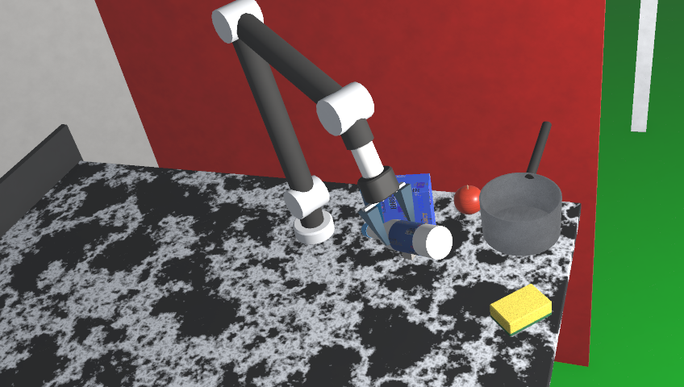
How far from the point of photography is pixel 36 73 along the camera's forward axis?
332.3 cm

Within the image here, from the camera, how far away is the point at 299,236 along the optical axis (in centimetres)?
169.6

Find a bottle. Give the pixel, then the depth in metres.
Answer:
(414,238), 1.335 metres

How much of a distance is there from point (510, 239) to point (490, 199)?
135mm

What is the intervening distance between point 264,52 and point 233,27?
3.73 inches

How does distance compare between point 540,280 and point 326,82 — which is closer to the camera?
point 326,82

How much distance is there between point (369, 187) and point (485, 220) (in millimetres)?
337

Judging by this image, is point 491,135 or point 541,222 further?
point 491,135

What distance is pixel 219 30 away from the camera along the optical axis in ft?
4.91

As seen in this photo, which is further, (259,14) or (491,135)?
(491,135)

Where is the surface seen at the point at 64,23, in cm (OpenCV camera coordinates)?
(-122.4, -74.8, 327.0)

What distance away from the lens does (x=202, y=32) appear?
214.6 cm

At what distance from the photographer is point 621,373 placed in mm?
2402

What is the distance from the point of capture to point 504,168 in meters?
2.07

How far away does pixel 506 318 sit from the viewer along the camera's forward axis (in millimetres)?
1381

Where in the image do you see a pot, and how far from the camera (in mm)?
(523,205), 1676 mm

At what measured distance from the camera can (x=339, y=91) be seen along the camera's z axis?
132.1cm

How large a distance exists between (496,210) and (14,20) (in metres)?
2.43

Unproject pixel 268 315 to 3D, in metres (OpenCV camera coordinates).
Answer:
(-0.153, 0.254, 1.542)
